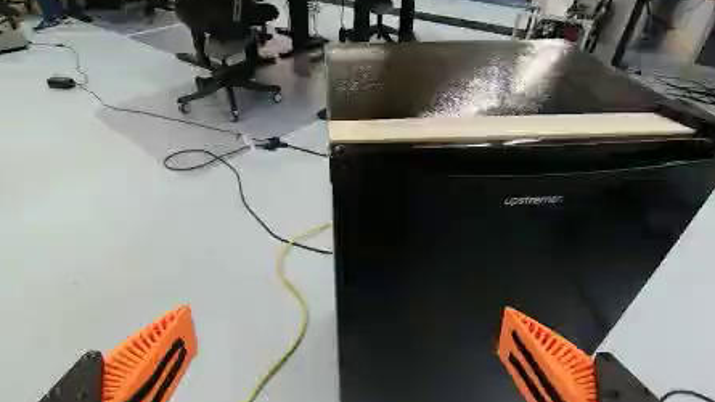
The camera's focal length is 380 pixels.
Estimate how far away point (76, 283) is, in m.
1.316
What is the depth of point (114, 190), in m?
1.739
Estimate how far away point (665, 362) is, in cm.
108.3
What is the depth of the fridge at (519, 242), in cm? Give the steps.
Real size: about 45.2 cm
Opposite edges: (332, 249), (681, 236)
Apparent size = sqrt((681 - 332)^2 + (249 - 236)^2) = 349 px
Distance from the camera = focal length * real size / apparent size = 380 * 45.2 / 349 = 49.2 cm
